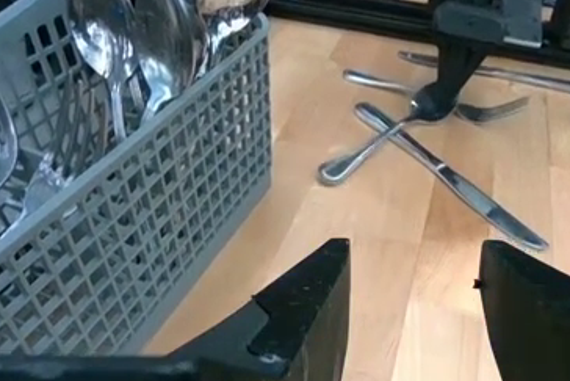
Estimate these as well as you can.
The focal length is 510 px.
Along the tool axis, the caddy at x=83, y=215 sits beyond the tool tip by 3.5 inches.
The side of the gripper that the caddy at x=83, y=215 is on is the left.
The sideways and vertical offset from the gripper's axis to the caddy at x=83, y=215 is 4.7 inches left and 1.2 inches down.
